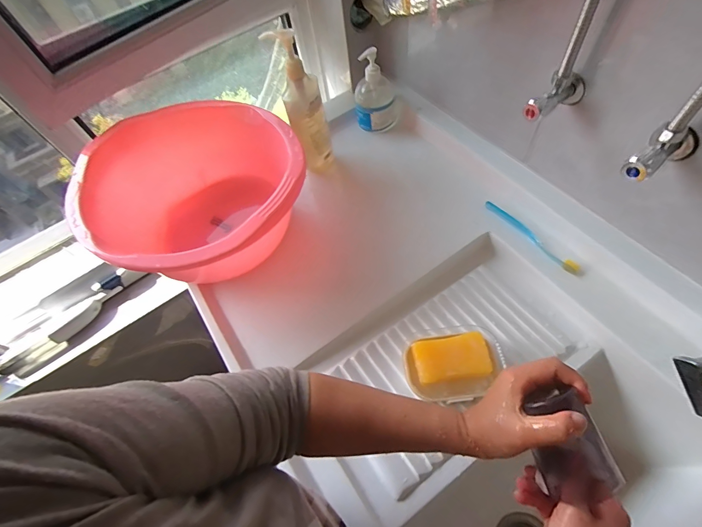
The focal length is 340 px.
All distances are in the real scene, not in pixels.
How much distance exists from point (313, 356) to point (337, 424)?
217 mm

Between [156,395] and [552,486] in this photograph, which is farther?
[552,486]

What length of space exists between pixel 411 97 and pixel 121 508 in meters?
0.82

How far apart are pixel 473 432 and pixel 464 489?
1.344ft

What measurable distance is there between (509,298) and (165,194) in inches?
27.96

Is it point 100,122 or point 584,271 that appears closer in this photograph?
point 584,271

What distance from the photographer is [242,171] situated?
32.25 inches

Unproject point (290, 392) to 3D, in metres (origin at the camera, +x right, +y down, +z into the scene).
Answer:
(-0.060, 0.127, 0.340)

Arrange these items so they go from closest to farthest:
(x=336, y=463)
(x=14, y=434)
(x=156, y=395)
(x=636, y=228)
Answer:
(x=14, y=434), (x=156, y=395), (x=336, y=463), (x=636, y=228)

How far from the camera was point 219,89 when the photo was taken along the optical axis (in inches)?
35.44

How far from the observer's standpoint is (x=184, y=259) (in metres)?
0.47

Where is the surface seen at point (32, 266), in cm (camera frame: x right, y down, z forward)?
(-110.7, 1.2, 119.8)

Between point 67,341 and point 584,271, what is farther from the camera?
point 67,341

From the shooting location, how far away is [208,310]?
599mm

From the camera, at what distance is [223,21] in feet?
2.39

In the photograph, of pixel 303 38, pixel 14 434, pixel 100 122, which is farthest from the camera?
pixel 303 38

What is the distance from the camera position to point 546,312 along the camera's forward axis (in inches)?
22.55

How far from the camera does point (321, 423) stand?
337 mm

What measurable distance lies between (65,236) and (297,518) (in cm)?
139.1

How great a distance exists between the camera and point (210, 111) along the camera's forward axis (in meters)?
0.66

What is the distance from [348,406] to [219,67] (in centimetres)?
85.8

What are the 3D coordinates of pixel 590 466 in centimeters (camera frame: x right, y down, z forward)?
(22.3, 18.8, 31.9)

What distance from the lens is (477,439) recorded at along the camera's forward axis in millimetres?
331
